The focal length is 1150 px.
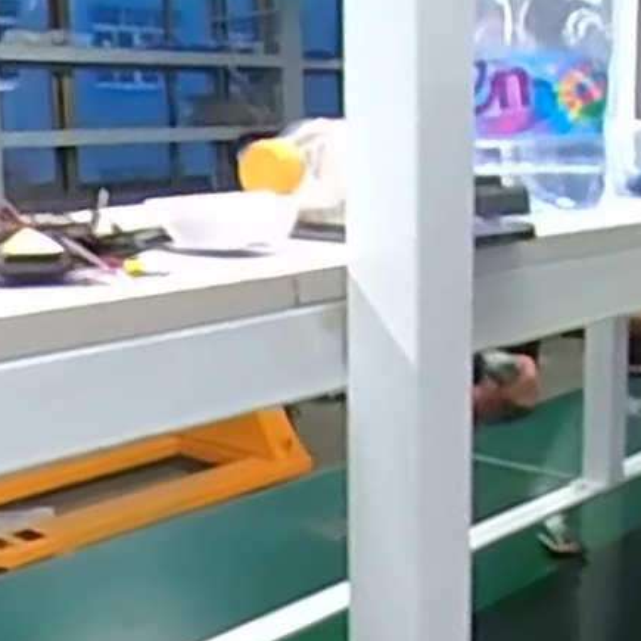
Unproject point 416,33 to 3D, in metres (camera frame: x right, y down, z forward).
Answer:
(0.038, -0.114, 0.462)

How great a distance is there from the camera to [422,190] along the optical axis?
471 millimetres

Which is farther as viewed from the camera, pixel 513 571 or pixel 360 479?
pixel 513 571

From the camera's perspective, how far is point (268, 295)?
0.470 meters

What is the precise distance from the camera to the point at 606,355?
1414 millimetres

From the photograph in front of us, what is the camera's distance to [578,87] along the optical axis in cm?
75.2

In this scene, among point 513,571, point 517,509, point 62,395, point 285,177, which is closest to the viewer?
point 62,395

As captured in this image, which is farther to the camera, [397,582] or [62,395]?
[397,582]

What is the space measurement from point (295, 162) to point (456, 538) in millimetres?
313

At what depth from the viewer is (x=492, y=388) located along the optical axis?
5.634ft

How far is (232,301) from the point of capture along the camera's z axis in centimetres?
45.2

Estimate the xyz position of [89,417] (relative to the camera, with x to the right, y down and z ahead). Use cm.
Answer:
(-8.3, 3.5, 41.1)

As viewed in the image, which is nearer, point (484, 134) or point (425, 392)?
point (425, 392)

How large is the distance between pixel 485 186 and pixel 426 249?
290 mm

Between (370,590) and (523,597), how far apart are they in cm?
86.9

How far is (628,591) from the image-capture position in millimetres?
1414

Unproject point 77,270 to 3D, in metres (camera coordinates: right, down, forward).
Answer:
(-0.095, -0.020, 0.448)

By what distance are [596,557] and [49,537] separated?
5.451 feet

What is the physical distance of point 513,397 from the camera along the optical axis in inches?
67.35

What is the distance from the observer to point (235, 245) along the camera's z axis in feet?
1.757

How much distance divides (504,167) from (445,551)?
31.2 cm

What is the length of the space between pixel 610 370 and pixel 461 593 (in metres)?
0.947

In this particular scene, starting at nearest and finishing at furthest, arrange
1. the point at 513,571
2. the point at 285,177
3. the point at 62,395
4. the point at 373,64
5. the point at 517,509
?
the point at 62,395
the point at 373,64
the point at 285,177
the point at 513,571
the point at 517,509
